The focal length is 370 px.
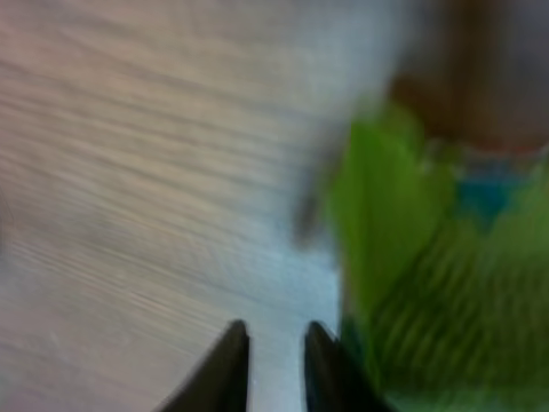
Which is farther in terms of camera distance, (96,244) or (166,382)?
(166,382)

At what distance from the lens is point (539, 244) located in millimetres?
76

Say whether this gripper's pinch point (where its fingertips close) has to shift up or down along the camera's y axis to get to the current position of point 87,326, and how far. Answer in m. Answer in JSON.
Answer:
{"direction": "down", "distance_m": 0.022}

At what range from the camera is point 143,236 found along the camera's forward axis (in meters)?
0.128

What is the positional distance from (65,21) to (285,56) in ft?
0.201

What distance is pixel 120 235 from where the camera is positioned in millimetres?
132

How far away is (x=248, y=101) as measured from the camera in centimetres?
9.2

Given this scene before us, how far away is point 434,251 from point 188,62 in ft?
0.241

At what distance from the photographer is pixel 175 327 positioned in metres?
0.149

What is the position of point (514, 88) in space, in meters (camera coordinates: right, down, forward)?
(0.047, -0.023, 0.072)

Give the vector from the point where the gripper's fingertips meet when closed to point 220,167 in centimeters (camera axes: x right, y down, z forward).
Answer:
(-1.5, -4.5, 0.9)

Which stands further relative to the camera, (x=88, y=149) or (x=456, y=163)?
(x=88, y=149)

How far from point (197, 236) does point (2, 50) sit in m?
0.080

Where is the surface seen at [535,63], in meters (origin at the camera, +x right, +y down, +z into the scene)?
(0.049, -0.027, 0.069)

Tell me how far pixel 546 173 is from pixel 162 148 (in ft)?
0.306

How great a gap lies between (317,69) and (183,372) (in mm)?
141

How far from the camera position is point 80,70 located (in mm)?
104

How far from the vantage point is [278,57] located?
8.4cm

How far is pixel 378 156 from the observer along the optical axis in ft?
0.270

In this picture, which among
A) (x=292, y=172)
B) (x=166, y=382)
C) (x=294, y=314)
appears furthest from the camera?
(x=166, y=382)

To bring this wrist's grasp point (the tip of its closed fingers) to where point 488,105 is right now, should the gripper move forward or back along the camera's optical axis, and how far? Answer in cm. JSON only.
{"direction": "back", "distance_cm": 2.0}

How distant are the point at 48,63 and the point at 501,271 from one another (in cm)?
12.9

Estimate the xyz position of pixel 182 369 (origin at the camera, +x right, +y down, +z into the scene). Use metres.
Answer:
(-0.040, 0.072, 0.163)

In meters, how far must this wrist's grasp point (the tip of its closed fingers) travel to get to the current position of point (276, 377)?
0.058

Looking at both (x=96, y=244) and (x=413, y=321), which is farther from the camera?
(x=96, y=244)

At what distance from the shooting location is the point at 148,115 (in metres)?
0.103

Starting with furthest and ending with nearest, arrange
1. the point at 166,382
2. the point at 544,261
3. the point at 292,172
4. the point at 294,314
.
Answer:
the point at 166,382
the point at 294,314
the point at 292,172
the point at 544,261
